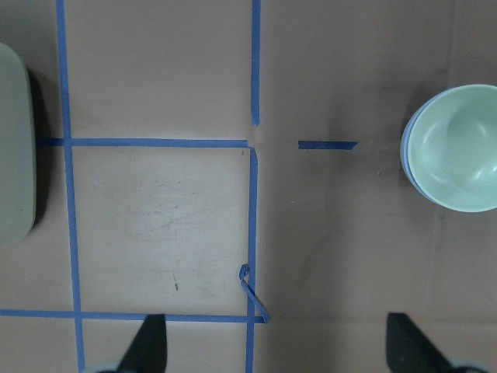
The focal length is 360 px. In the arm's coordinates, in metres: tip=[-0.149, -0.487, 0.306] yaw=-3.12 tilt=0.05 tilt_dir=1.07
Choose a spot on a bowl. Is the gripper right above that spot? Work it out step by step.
Bowl: pixel (449, 137)
Spot straight below the gripper: (266, 196)
Error right in the picture ~ 0.226 m
Error up in the picture ~ 0.074 m
Picture right, in the arm's axes = (cos(yaw), sin(yaw)) = (cos(-3.12), sin(-3.12)) = (-1.000, -0.022)
Picture up, in the arm's axes = (-sin(yaw), cos(yaw)) = (0.022, -1.000)
Move = error right * picture right + error up * picture up = 0.226 * (-1.000, -0.022) + 0.074 * (0.022, -1.000) = (-0.224, -0.079) m
New position = tip + move = (-0.149, -0.487) + (-0.224, -0.079) = (-0.373, -0.566) m
Length of the move = sqrt((-0.224)**2 + (-0.079)**2) = 0.238 m
Lined up (within 0.02 m)? 0.238 >= 0.02, so no
